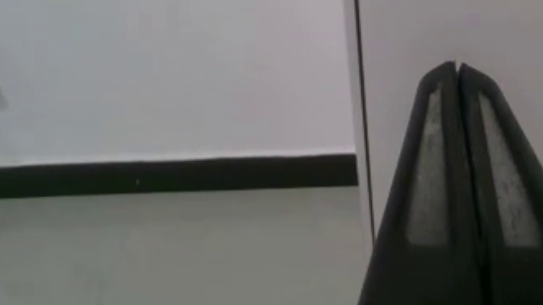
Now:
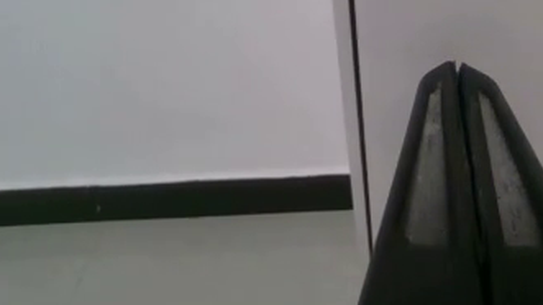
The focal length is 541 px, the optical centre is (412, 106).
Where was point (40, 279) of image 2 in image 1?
[90, 239]
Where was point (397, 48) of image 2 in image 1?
[392, 42]
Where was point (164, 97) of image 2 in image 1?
[199, 85]
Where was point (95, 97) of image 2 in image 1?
[141, 84]
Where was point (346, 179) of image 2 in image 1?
[353, 158]
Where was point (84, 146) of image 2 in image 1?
[129, 126]
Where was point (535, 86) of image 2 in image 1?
[495, 71]
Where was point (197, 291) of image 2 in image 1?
[224, 249]
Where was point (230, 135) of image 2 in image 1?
[253, 117]
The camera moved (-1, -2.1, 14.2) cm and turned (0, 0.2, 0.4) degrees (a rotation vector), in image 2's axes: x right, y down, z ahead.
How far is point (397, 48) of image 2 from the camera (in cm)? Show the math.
In image 1: (392, 42)
Lens distortion: small
Without the rotation = (392, 42) rotated by (0, -0.2, -0.4) degrees = (390, 42)
Parallax in x = 390 - 397 = -7 px, too small to triangulate
Depth ~ 36.5 cm
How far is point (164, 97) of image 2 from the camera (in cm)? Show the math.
In image 1: (199, 85)
Lens distortion: small
Without the rotation = (199, 85) rotated by (0, -0.2, -0.4) degrees = (197, 86)
Parallax in x = 197 - 164 = 33 px
Pixels from centre = 197 - 412 = -215 px
Depth = (focal length * move right - pixels from centre * move ahead) / parallax = (541 * (-1) - (-215) * 14.2) / 33 = (-541 - (-3053)) / 33 = 2512 / 33 = 76.1 cm
